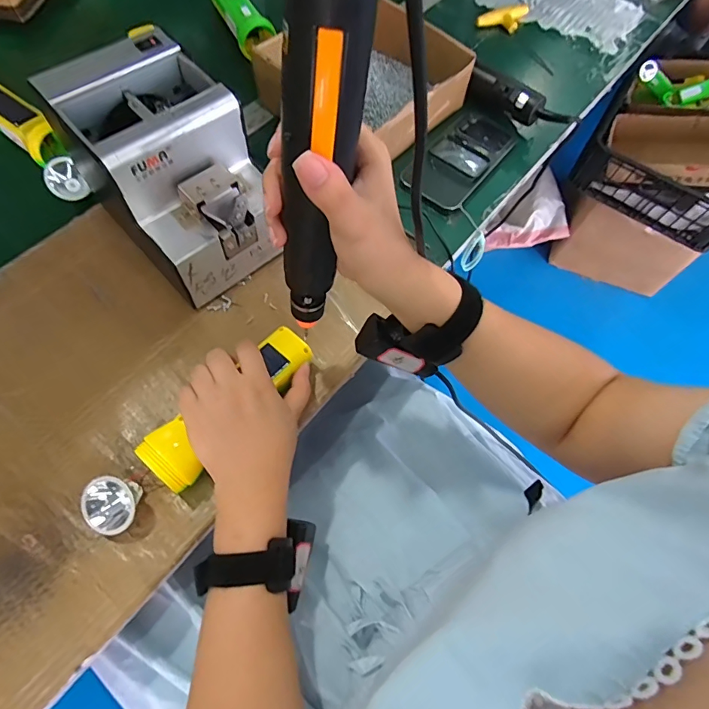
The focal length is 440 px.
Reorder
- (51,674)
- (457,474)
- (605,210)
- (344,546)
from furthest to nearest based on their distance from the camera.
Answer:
(605,210), (457,474), (344,546), (51,674)

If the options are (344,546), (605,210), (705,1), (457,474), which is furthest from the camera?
(705,1)

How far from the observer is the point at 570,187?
3.852 ft

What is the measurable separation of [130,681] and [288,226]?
1.381 ft

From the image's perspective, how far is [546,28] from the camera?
690 mm

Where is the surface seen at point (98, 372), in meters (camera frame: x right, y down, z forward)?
(-0.241, 0.017, 0.416)

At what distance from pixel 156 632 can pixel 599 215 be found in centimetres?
129.3

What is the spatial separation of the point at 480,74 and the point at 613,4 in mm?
355

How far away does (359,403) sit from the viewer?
624 millimetres

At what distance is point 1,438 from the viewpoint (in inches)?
14.96

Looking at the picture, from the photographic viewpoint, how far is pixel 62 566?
1.128ft

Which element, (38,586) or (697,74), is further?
(697,74)

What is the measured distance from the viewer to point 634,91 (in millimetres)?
1239

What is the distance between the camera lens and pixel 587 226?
1.22m

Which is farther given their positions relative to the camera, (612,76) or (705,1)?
(705,1)

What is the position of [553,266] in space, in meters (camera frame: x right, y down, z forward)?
(0.624, -0.277, 1.388)

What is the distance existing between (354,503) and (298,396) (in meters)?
0.15

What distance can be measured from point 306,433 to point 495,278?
1.02 m

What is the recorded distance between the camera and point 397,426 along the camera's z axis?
532 mm

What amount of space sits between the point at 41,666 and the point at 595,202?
1347mm

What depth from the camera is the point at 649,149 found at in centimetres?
122.1

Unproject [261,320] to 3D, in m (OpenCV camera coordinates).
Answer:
(-0.093, -0.034, 0.443)

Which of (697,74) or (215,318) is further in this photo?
(697,74)
